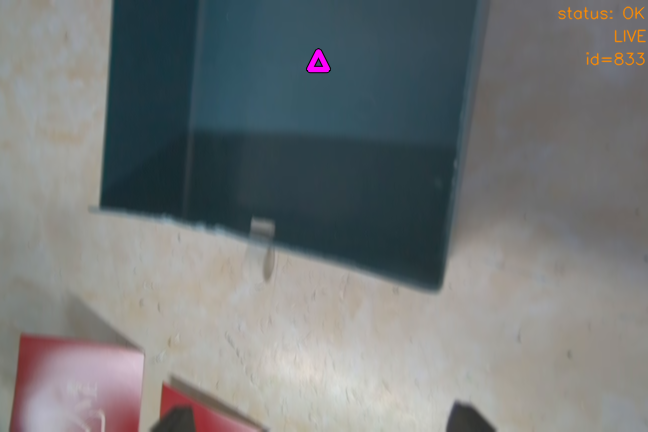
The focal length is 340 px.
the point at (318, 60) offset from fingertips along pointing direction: 0.142 meters
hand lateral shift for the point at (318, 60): left: 0.005 meters
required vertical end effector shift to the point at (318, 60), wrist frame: up: 0.076 meters
